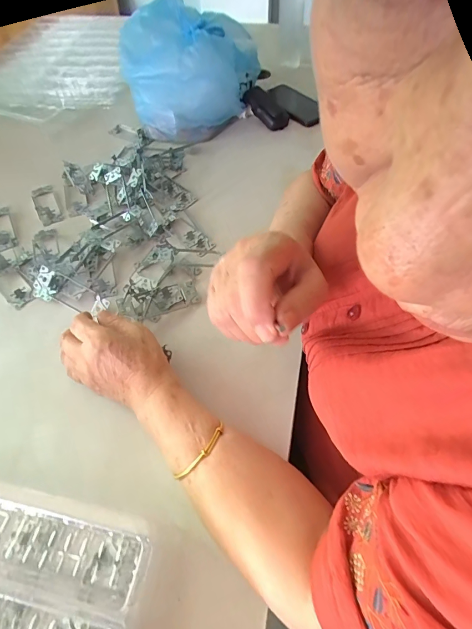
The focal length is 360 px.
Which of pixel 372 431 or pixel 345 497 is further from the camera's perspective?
pixel 345 497

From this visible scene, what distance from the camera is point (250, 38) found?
67.4 cm

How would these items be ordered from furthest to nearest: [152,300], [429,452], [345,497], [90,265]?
1. [90,265]
2. [152,300]
3. [345,497]
4. [429,452]

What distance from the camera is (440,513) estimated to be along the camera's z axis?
7.35 inches

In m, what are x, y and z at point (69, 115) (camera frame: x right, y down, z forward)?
(-0.358, -0.429, 0.760)

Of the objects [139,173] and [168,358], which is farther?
[139,173]

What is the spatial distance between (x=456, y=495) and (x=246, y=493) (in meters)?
0.170

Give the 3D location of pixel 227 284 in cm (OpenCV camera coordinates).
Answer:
(-0.6, -2.2, 25.7)

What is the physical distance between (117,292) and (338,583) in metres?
0.418

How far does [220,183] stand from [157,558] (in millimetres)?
560

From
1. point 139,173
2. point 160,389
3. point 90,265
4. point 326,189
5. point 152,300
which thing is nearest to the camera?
point 160,389

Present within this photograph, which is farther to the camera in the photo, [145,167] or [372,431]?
[145,167]

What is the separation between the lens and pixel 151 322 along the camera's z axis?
47.6cm

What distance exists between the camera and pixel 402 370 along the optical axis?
0.222 meters

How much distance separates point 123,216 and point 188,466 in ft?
1.327

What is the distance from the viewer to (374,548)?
229 millimetres

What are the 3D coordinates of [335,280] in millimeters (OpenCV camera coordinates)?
(89, -30, 318)

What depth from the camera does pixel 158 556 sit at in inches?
13.22

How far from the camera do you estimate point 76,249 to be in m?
0.529

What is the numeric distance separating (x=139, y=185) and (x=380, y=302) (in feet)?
1.536

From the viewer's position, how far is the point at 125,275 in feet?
1.737

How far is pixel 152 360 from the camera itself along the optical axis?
0.374 meters

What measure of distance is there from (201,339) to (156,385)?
105mm
